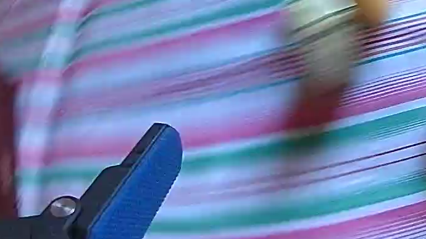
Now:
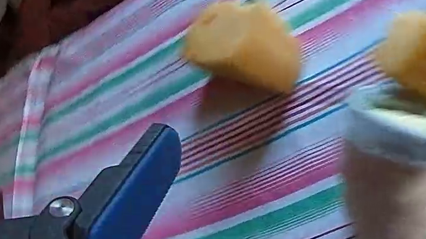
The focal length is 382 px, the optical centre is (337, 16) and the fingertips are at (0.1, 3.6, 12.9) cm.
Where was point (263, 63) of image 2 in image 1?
out of view
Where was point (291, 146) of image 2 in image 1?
[381, 70]
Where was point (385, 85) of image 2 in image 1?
out of view
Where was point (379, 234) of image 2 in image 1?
out of view
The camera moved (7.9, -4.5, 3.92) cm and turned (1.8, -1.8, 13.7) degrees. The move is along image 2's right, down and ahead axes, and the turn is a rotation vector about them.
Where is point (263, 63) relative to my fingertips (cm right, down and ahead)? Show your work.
In image 1: out of view, so can't triangulate
Depth ≈ 23.7 cm
Right of the camera = (x − centre x) × depth / focal length = (263 − 337) × 23.7 / 382 = -4.6 cm
Down from the camera = (y − centre y) × depth / focal length = (63 − 16) × 23.7 / 382 = 2.9 cm
Offset = (right, down, depth) − fingertips = (-4.6, 2.9, 23.7) − (0.1, 3.6, 12.9) = (-4.7, -0.7, 10.8) cm
Would the fingertips close on that exact spot? no
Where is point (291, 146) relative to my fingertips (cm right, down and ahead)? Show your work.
In image 1: (381, 70)
Lens distortion: small
Corrected for the turn = (381, 70) rotated by (-1.8, 1.8, -13.7) degrees = (406, 69)
Parallax in x = 406 − 291 = 115 px
Pixels from centre = 406 − 337 = 69 px
Depth = (focal length × move right − pixels from centre × move ahead) / parallax = (382 × 7.9 − 69 × 3.92) / 115 = (3017.8 − 270.48) / 115 = 2747.32 / 115 = 23.9 cm
Right of the camera ≈ -3.0 cm
Down from the camera ≈ 8.6 cm
Offset = (right, down, depth) − fingertips = (-3.0, 8.6, 23.9) − (0.1, 3.6, 12.9) = (-3.1, 5.0, 11.0) cm
Would the fingertips close on that exact spot? no
